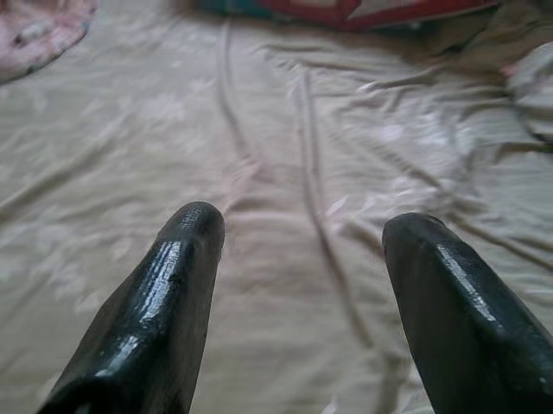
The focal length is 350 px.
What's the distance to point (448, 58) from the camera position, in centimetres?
Point (448, 58) sits about 80.4 cm away.
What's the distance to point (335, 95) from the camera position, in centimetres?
65.7 cm.
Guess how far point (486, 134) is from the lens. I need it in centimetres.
I'd say 59.3 cm.
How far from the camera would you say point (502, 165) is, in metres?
0.539 m.
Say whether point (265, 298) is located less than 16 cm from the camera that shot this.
No.
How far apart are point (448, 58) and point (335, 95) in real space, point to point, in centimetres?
About 35.1 cm apart.
